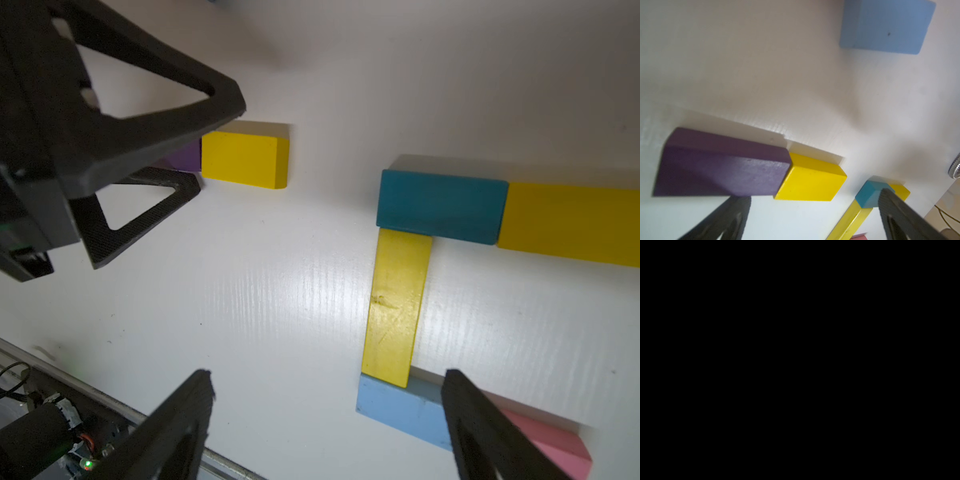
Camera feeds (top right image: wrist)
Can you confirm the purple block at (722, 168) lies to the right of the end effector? nope
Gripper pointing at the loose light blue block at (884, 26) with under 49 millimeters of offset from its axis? nope
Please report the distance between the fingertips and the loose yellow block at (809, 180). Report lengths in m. 0.010 meters.
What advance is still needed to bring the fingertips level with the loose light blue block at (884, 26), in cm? Something like 2.7 centimeters.
